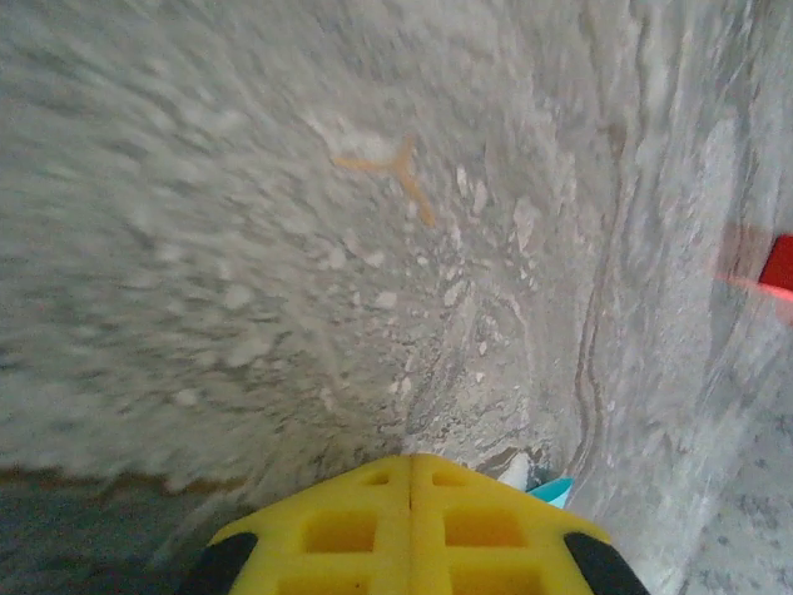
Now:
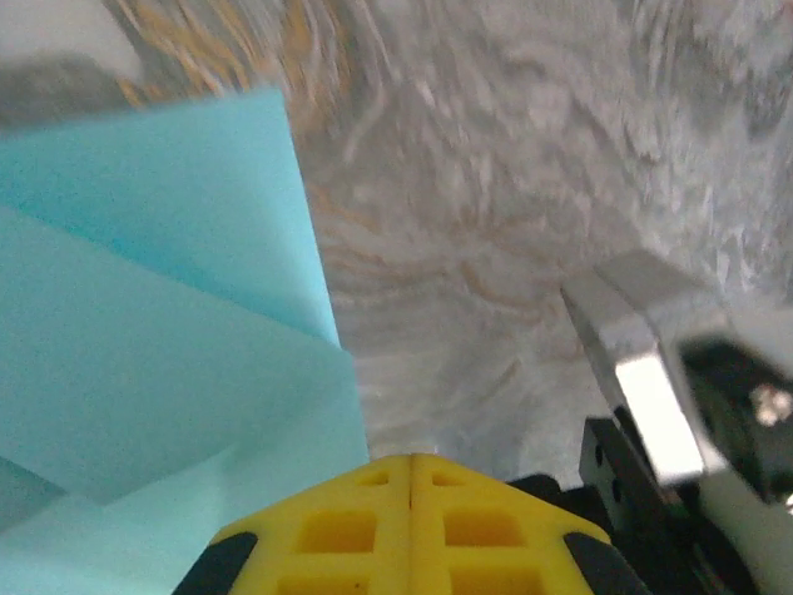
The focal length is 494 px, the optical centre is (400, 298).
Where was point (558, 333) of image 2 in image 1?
hidden
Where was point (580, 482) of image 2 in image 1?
out of view
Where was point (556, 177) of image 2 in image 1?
[639, 481]
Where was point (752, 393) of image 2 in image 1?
out of view
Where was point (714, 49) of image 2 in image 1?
[739, 371]
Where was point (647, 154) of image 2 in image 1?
[684, 448]
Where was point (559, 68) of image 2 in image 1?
[666, 419]
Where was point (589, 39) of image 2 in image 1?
[685, 396]
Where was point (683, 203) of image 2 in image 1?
[689, 470]
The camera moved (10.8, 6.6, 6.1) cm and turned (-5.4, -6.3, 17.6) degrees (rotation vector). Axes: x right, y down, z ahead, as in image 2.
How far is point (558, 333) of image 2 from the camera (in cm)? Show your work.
Same point in image 1: hidden, so can't triangulate
Estimated depth ~ 19.1 cm
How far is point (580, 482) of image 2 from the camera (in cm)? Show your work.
Same point in image 1: out of view, so can't triangulate
Estimated depth ~ 23.6 cm
